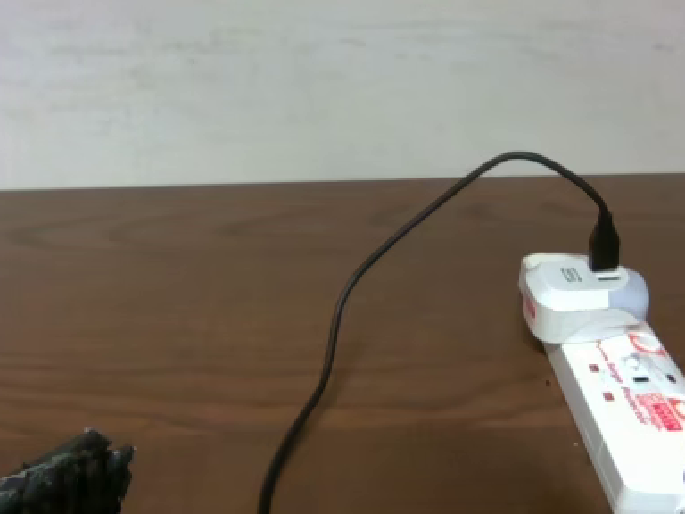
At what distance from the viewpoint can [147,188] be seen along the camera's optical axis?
0.636 m

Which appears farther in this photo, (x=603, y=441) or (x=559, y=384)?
(x=559, y=384)

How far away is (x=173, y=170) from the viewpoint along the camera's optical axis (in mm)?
629

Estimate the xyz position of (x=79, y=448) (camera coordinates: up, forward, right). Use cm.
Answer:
(-3.0, 9.3, -4.1)

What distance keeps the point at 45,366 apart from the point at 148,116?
0.300 m

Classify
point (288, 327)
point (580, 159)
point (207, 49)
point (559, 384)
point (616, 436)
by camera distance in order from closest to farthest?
1. point (616, 436)
2. point (559, 384)
3. point (288, 327)
4. point (207, 49)
5. point (580, 159)

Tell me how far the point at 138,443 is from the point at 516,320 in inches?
9.90

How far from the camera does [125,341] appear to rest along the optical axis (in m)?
0.407

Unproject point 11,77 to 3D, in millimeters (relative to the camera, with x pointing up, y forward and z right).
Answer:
(174, 588, -319)

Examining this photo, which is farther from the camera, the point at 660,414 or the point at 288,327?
the point at 288,327

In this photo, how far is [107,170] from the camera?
633 millimetres

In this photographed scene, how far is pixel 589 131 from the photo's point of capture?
0.585 m

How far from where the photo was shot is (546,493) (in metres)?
0.274

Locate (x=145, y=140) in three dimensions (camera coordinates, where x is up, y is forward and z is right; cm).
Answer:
(12.0, 61.4, -20.0)

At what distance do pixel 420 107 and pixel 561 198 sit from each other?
16.8 cm

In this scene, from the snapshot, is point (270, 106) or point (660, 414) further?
point (270, 106)

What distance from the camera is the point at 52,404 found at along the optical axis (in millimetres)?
359

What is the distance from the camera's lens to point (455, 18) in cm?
53.9

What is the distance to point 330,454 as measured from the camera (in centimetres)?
30.8

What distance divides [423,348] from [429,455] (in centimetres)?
8.9

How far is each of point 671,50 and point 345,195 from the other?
13.81 inches

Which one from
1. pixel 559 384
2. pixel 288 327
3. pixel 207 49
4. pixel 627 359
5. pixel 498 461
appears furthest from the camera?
pixel 207 49

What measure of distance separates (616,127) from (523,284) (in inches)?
12.44
